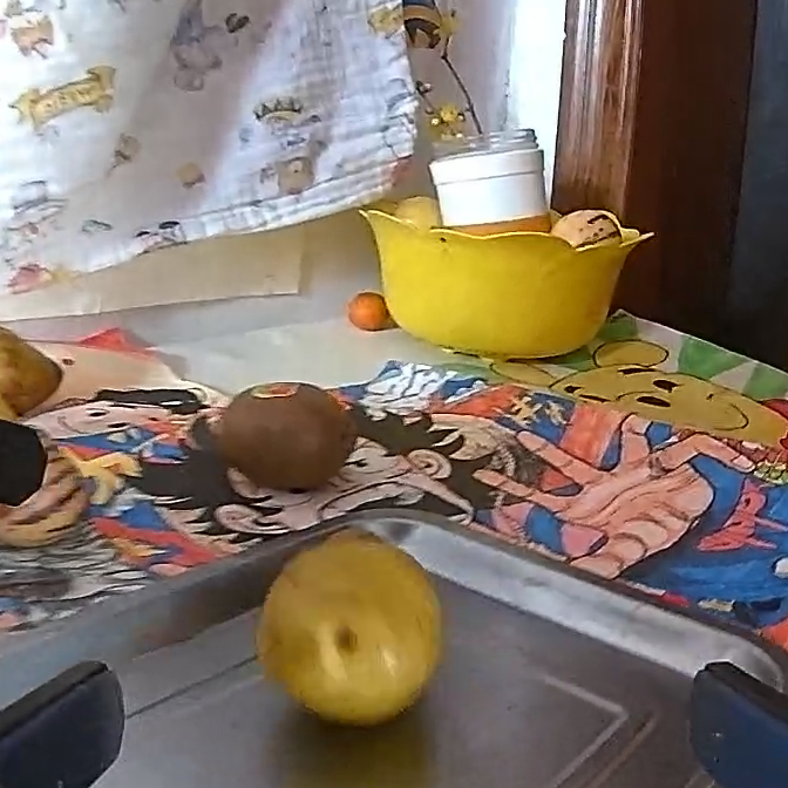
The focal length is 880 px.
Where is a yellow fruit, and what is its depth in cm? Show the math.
Location: (350, 631)
Endpoints: (278, 575), (428, 684)
Size in pixels = sqrt((428 - 278)^2 + (684 - 575)^2) = 185 px
Physical size ≈ 5.5 cm
Distance = focal length * physical size / size in pixels = 880 * 5.5 / 185 = 26.2 cm
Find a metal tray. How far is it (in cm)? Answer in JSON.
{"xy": [572, 590], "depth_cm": 32.3}
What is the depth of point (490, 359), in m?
0.65
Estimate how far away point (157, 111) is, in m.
0.55
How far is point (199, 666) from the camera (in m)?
0.28
